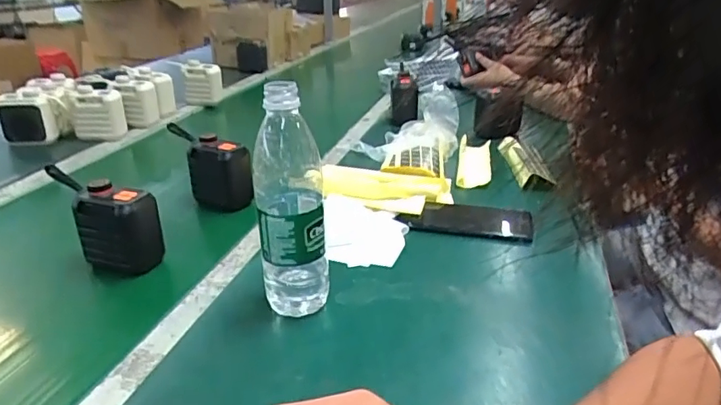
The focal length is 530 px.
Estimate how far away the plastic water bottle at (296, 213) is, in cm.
51.0
